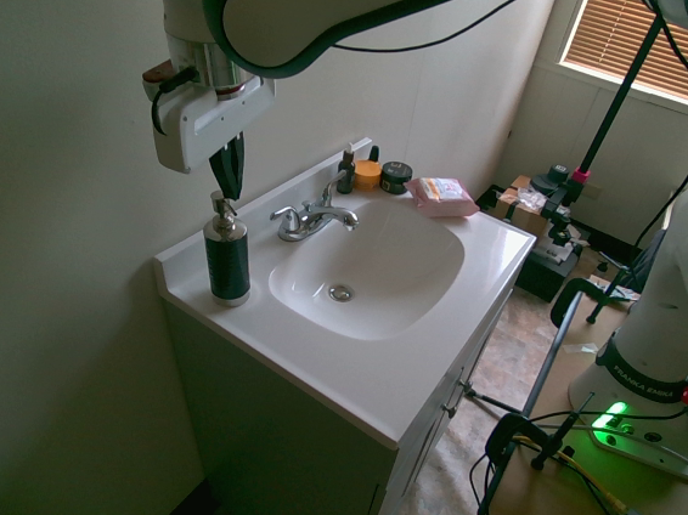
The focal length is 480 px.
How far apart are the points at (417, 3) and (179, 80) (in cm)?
25.9
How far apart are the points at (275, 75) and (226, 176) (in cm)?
23.3
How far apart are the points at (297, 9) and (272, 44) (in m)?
0.034
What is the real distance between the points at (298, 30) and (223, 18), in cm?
6.0
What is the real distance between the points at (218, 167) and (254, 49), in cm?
24.9
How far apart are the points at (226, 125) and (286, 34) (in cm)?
21.0
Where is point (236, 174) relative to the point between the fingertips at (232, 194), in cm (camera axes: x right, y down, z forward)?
1.3, -2.3, -2.9
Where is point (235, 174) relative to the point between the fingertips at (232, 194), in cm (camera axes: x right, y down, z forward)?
1.3, -2.2, -3.3
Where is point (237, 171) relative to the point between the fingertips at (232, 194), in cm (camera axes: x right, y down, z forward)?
1.5, -2.6, -2.9
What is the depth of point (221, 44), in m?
0.404
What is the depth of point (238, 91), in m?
0.548
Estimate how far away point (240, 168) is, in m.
0.644
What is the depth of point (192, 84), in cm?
51.4
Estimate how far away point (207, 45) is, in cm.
48.5
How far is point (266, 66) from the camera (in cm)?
41.0
